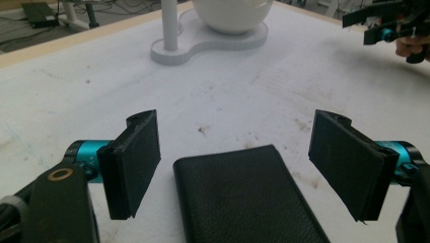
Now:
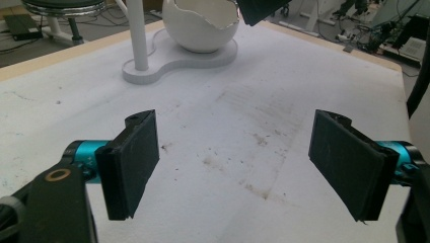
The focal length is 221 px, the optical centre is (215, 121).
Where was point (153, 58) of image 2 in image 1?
[181, 38]
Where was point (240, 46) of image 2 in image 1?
[270, 28]
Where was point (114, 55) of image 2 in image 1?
[140, 35]
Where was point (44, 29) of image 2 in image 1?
[60, 17]
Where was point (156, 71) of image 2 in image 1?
[186, 51]
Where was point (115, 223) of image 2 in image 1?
[157, 207]
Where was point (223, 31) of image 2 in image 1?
[257, 10]
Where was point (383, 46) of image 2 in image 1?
hidden
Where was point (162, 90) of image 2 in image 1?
[193, 72]
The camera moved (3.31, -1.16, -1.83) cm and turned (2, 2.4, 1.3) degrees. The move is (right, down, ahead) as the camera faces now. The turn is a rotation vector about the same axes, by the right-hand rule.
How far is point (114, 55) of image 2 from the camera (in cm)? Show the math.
Same point in image 1: (140, 35)
Lens distortion: small
Corrected for the turn = (140, 35) rotated by (-2, -2.4, -1.3) degrees = (129, 44)
Disparity in x = 129 - 114 = 15 px
Pixels from centre = 129 - 215 = -86 px
Depth = (focal length · move right - pixels from centre · move ahead) / disparity = (221 · 3.31 - (-86) · (-1.83)) / 15 = (731.51 - 157.38) / 15 = 574.13 / 15 = 38.3 cm
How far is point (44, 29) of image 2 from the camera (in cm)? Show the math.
Same point in image 1: (60, 17)
Lens distortion: small
Corrected for the turn = (60, 17) rotated by (-2, -2.4, -1.3) degrees = (46, 27)
Disparity in x = 46 - 44 = 2 px, too small to triangulate
Depth by eye ≈ 172.4 cm
